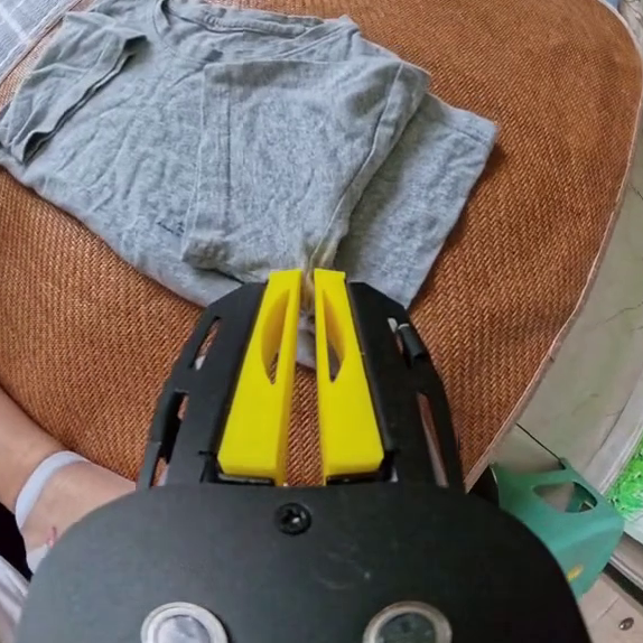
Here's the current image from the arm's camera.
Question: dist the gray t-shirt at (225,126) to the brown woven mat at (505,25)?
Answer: 36.5 cm

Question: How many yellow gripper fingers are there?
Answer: There are two yellow gripper fingers.

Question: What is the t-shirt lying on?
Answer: The t-shirt is lying on a brown mat.

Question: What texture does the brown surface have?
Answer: A woven texture

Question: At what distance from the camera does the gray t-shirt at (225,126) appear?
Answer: 22.5 cm

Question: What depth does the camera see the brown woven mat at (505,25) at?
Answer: 23.2 cm

